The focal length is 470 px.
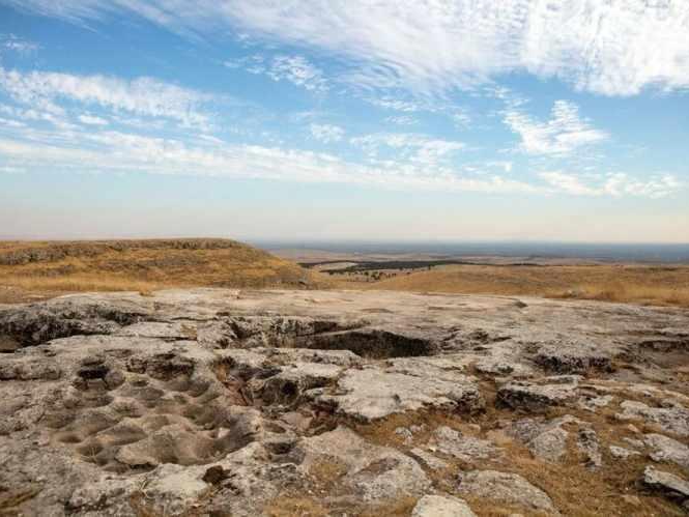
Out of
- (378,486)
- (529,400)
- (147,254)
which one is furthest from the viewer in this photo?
(147,254)

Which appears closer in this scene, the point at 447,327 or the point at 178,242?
the point at 447,327

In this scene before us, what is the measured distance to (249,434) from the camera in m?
5.85

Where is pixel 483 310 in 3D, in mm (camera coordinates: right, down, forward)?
(4307, 1615, 14575)

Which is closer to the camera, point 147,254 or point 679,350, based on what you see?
point 679,350

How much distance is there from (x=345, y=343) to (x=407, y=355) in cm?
150

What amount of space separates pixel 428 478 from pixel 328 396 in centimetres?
237

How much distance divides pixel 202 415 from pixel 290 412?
1263mm

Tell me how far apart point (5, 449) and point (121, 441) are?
121 centimetres

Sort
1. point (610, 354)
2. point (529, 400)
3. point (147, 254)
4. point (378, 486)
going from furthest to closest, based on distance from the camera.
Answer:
point (147, 254) → point (610, 354) → point (529, 400) → point (378, 486)

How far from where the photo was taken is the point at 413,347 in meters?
10.6

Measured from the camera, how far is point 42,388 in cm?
696

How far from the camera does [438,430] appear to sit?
6.16m

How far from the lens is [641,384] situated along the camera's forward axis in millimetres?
7980

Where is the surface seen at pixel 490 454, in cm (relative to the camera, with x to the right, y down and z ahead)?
(174, 234, 560)

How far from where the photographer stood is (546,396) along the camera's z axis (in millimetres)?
7178

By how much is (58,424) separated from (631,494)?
6.88 meters

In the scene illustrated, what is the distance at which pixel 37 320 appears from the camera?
10306 mm

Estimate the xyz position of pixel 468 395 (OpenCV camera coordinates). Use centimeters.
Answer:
(190, 209, 717)

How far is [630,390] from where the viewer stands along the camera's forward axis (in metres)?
7.50

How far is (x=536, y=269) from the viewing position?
4645cm

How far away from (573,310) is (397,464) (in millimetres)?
11706

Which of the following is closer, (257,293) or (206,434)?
(206,434)
